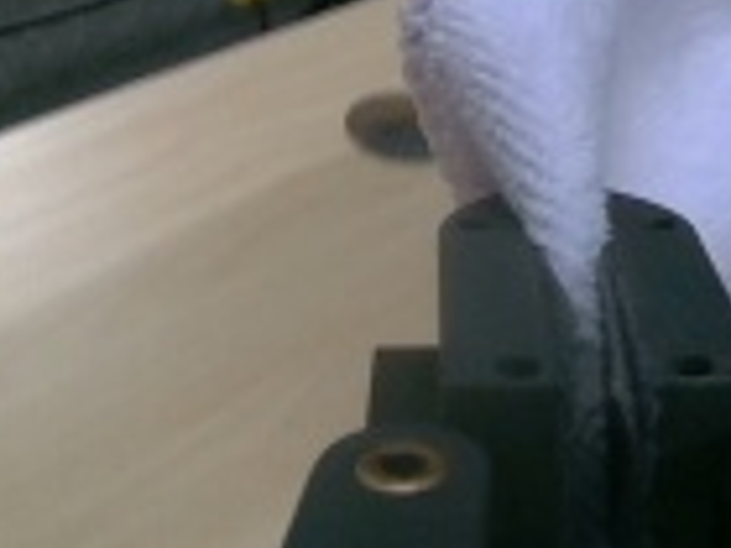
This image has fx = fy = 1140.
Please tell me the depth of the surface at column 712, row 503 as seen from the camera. About 7.7 cm
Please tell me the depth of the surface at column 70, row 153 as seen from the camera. About 44.7 cm
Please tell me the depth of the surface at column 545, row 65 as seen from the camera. About 11.9 cm
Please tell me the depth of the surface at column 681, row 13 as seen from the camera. About 15.0 cm
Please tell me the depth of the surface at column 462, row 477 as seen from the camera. About 7.0 cm
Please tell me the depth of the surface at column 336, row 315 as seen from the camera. About 40.0 cm
